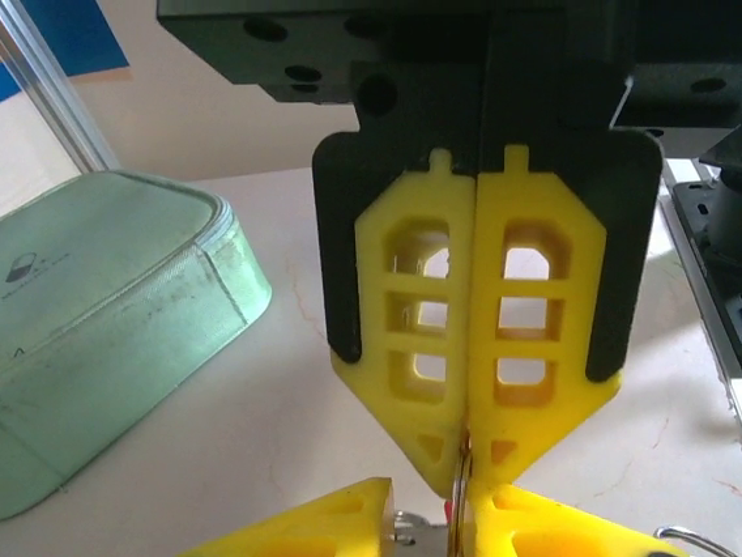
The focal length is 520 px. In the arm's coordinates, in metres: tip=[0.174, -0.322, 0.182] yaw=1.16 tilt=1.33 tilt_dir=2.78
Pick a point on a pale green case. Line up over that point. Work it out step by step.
Pale green case: at (132, 277)
Spot straight below the gripper: (427, 504)
Offset right in the picture ≈ -0.211 m
Offset up in the picture ≈ 0.223 m
Picture right, in the arm's axes = (cos(yaw), sin(yaw)) = (cos(1.16), sin(1.16)) = (0.399, 0.917)
Picture up, in the arm's axes = (-sin(yaw), cos(yaw)) = (-0.917, 0.399)
Move = offset right × picture right + offset up × picture up = -0.211 × (0.399, 0.917) + 0.223 × (-0.917, 0.399) = (-0.289, -0.105) m
Target = tip + move = (0.174, -0.322) + (-0.289, -0.105) = (-0.115, -0.427) m
Distance to move = √((-0.289)² + (-0.105)²) = 0.307 m
Lined up to begin with (within 0.02 m)? 0.307 ≥ 0.02, so no
